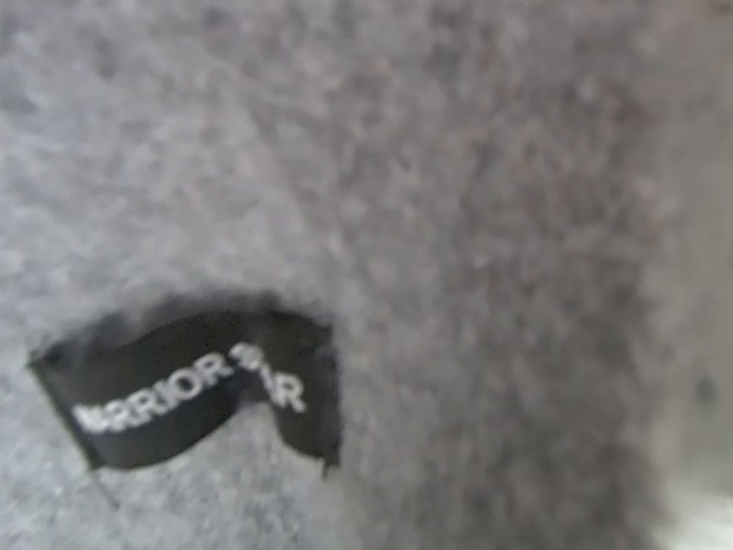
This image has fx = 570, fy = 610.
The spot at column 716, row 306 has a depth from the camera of 0.078 meters.
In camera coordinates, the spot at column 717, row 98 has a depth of 0.071 meters.
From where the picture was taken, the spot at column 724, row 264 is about 0.076 meters away.
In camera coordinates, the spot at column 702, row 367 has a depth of 0.082 meters.
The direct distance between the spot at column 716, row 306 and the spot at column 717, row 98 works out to 0.027 meters.
